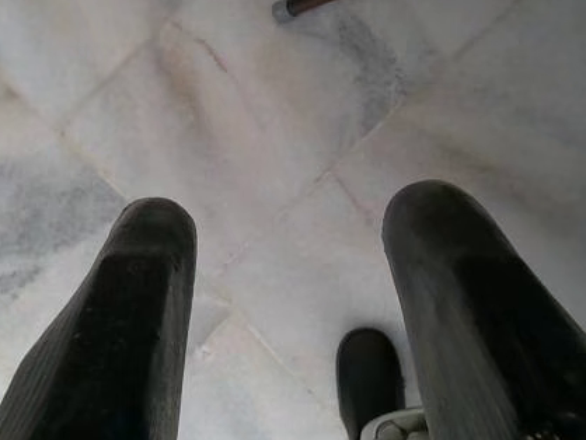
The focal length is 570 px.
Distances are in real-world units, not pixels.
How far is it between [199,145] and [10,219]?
0.815ft

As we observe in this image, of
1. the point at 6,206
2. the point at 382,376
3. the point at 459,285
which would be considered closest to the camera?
the point at 459,285

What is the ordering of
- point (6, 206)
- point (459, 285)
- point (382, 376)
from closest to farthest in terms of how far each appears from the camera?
point (459, 285) → point (382, 376) → point (6, 206)

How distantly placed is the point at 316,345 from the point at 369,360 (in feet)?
0.210

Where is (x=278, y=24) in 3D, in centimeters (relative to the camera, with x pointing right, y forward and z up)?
(-1.8, 67.9, 23.6)

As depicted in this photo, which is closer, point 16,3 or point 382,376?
point 382,376

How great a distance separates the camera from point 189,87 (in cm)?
67.7

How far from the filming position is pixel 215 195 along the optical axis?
2.177 feet

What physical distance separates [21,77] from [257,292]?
0.398 metres

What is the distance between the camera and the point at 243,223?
0.659m

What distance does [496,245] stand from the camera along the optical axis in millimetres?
89

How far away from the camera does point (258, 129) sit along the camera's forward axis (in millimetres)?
668

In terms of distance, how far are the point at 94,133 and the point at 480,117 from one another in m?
0.452

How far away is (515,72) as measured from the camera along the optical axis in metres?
0.659

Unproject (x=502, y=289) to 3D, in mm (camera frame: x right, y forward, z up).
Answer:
(26, 73, -9)

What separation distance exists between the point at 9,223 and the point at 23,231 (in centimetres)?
2.1

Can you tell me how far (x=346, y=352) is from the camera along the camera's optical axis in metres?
0.630

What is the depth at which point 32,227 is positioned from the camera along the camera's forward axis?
0.670 m

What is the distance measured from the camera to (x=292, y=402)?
64.2 cm

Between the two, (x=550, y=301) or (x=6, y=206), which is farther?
(x=6, y=206)

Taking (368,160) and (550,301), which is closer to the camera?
(550,301)

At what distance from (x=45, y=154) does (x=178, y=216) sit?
0.651 metres

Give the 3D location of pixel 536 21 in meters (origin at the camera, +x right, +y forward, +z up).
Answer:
(0.278, 0.663, 0.228)
